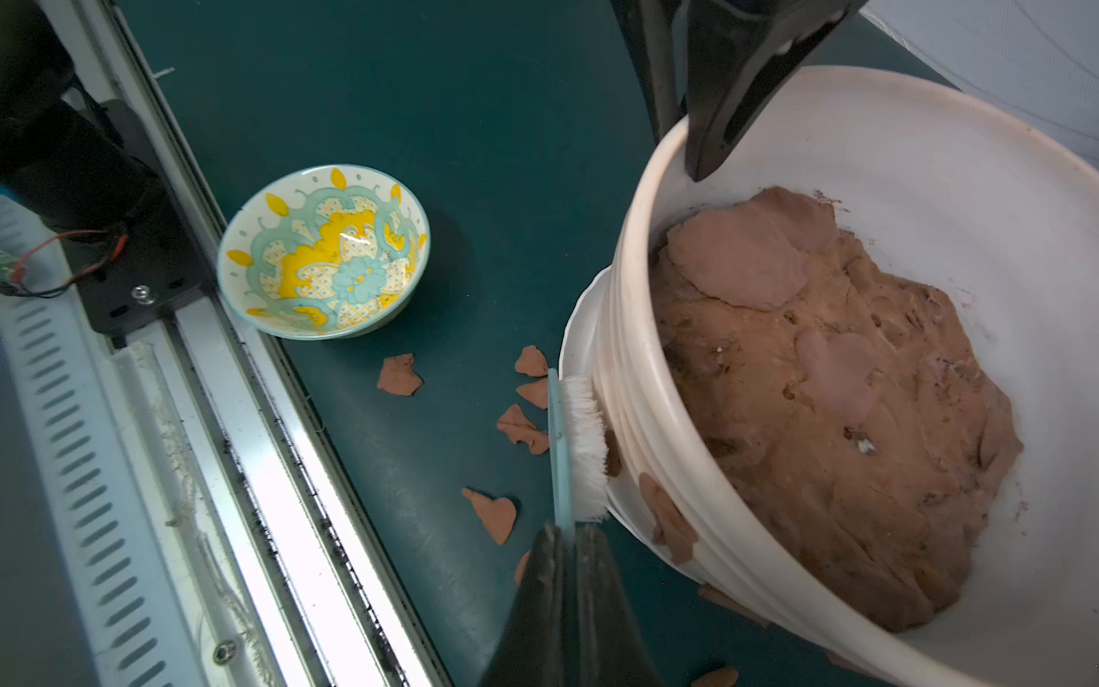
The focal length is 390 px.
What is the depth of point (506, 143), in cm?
37.1
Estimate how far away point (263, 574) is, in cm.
22.9
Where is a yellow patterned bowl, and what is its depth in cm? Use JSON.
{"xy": [326, 244], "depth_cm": 30.1}
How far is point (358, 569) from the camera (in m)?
0.235
